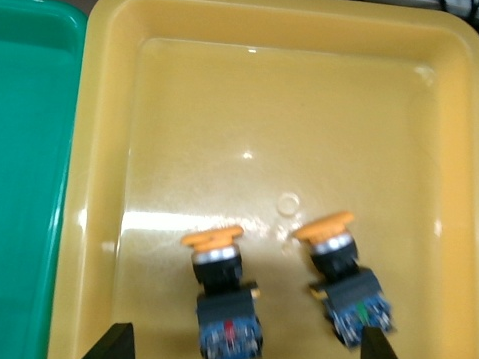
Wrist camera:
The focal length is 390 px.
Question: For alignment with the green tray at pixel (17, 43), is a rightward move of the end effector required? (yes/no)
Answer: no

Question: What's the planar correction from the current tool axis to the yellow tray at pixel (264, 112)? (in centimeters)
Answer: right by 0.3 centimeters; up by 10.4 centimeters

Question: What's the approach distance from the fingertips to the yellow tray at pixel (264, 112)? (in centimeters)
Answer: around 12.1 centimeters

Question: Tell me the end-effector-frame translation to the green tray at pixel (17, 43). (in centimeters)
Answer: left by 16.3 centimeters; up by 15.0 centimeters; forward by 11.4 centimeters

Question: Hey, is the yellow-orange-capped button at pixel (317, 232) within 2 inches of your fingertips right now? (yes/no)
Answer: no

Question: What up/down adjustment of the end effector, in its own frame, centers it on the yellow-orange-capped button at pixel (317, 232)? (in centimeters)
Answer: up by 2.7 centimeters

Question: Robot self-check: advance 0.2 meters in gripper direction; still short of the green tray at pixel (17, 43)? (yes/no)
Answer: no

